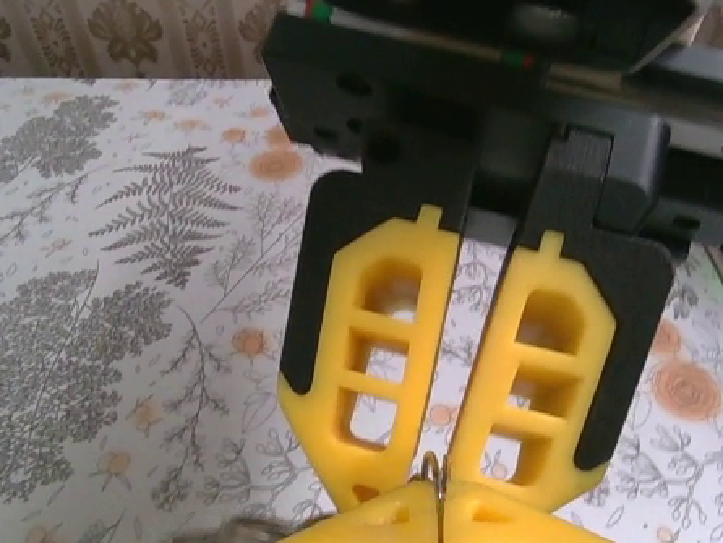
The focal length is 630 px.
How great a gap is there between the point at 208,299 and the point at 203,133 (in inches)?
7.50

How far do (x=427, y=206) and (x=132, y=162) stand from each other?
17.64 inches

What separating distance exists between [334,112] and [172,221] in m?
0.356

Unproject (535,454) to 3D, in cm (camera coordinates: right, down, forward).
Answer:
(3.0, 3.2, 10.7)

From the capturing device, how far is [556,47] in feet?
0.338

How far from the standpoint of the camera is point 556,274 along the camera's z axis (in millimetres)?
101

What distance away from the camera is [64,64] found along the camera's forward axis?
0.657m

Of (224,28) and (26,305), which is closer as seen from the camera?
(26,305)

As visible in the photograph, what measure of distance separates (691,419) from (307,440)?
284 mm

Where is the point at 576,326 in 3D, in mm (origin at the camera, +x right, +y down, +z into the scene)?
(36, 9, 103)

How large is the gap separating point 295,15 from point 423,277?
0.164 ft

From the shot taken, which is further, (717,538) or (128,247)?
(128,247)

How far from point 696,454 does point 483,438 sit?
259mm

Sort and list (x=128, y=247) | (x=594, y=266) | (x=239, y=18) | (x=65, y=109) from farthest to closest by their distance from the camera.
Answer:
1. (x=239, y=18)
2. (x=65, y=109)
3. (x=128, y=247)
4. (x=594, y=266)

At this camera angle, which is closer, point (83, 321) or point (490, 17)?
point (490, 17)

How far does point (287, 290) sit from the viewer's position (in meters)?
0.400

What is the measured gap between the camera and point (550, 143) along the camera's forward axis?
0.329ft

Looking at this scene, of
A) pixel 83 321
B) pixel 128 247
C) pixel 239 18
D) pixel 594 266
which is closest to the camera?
pixel 594 266

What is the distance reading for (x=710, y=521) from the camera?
11.04 inches

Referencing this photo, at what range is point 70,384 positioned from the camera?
0.356 metres

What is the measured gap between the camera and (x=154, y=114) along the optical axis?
0.556 meters

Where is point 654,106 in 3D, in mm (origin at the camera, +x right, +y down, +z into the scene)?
(51, -29, 106)

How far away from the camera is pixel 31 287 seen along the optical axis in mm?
411
